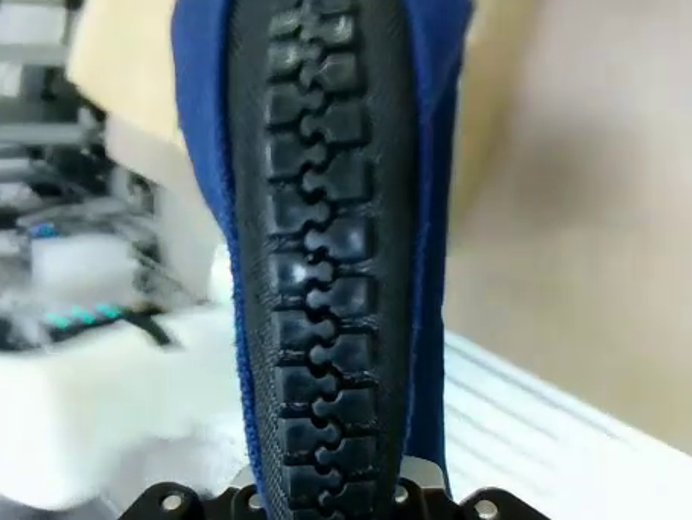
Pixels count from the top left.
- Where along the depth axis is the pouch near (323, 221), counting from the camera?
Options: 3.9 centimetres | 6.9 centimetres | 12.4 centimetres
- 6.9 centimetres
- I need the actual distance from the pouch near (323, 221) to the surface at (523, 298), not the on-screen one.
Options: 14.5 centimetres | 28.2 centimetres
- 28.2 centimetres
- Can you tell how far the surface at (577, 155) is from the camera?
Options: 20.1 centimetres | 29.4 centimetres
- 29.4 centimetres
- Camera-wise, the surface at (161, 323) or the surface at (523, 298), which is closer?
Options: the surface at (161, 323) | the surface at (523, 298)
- the surface at (523, 298)
